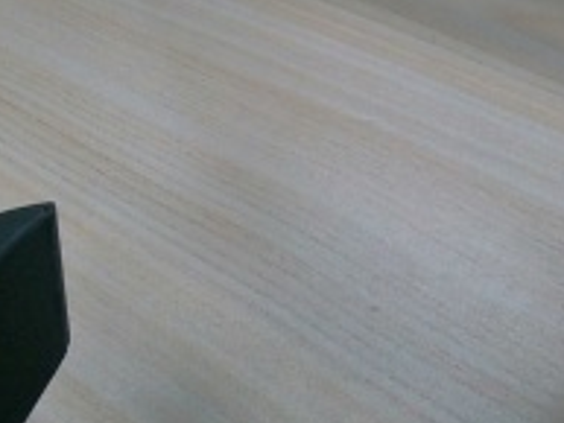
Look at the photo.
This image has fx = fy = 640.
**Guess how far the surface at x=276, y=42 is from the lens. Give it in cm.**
17.0 cm.

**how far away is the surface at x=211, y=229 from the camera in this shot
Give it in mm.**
138 mm.

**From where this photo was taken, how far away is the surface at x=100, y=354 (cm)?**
12.3 cm.

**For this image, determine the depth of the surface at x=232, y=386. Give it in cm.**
11.8 cm.

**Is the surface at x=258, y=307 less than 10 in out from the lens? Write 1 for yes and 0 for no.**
1

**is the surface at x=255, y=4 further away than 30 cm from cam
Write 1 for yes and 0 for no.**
0

